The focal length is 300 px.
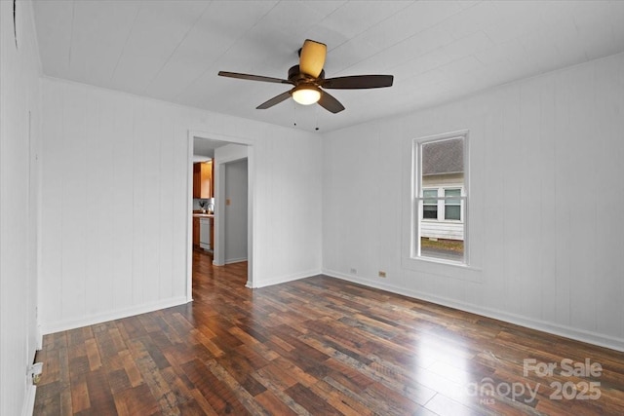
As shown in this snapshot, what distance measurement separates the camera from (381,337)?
3025 millimetres

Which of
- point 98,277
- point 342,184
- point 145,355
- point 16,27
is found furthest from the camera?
point 342,184

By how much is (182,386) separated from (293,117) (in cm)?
368

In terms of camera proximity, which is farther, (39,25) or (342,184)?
(342,184)

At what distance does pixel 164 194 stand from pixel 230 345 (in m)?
2.15

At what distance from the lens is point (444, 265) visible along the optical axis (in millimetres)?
4004

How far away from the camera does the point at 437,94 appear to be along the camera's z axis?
3684mm

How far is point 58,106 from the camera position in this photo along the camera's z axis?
3.19 meters

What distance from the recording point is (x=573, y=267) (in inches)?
119

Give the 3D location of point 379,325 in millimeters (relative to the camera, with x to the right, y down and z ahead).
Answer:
(740, 1289, 3312)

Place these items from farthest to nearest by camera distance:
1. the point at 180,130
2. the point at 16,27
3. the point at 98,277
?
the point at 180,130 > the point at 98,277 > the point at 16,27

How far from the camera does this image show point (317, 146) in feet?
18.8

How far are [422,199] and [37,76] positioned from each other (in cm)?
454

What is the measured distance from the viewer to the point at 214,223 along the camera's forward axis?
22.0 feet

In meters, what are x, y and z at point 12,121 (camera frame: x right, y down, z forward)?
(-1.44, -0.42, 1.45)

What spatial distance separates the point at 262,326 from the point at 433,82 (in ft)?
10.7

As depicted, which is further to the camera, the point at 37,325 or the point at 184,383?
the point at 37,325

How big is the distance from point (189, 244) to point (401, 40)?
3.44 metres

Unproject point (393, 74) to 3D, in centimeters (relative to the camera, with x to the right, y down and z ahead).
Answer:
(84, -138, 312)

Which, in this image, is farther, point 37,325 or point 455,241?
point 455,241

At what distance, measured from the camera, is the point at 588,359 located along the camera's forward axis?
2604mm

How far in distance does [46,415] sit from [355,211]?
423 cm

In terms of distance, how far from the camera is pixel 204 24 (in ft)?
7.53
